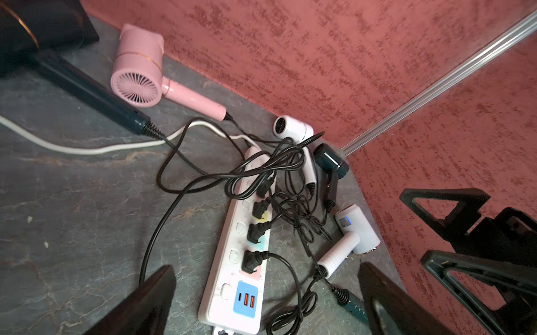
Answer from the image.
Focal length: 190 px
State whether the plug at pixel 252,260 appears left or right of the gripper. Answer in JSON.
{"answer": "left"}
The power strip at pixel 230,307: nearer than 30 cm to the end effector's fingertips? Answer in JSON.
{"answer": true}
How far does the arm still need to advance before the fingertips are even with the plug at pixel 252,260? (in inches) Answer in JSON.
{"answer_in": 4.6}
